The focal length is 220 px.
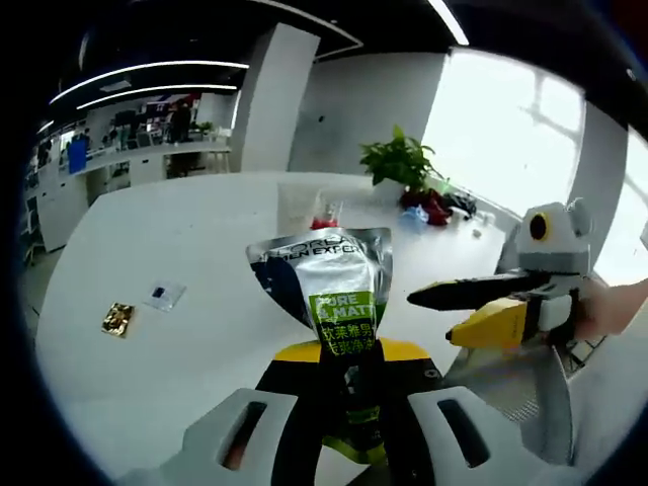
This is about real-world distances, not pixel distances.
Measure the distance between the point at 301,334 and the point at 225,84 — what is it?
6291mm

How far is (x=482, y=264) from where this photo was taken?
0.677m

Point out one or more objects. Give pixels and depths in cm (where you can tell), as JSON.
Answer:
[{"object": "white table", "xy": [182, 253], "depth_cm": 35.1}, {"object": "small gold sachet", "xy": [116, 318]}, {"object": "red collar", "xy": [326, 217], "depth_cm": 31.2}, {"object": "potted plant", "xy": [398, 162], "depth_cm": 84.2}, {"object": "white tube", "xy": [335, 278]}, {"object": "green label", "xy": [345, 308], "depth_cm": 10.1}]

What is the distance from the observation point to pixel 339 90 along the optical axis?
252.4 centimetres

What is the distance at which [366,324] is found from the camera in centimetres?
10.1

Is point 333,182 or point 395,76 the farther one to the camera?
point 395,76

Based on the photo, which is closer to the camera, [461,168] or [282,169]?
[461,168]

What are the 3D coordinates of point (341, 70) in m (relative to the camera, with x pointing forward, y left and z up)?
(2.406, 0.061, 2.707)

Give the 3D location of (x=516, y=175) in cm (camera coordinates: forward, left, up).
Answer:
(152.0, -169.1, 72.6)

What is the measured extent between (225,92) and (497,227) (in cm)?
632.1

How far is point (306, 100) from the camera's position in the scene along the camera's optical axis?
291.2cm

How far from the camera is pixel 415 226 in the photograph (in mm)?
791

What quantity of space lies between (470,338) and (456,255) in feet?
2.204

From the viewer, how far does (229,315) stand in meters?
0.273

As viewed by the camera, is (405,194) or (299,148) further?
(299,148)

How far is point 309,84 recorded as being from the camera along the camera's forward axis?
280.3 centimetres

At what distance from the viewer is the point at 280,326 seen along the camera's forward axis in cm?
28.8

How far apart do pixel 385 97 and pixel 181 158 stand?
2933mm
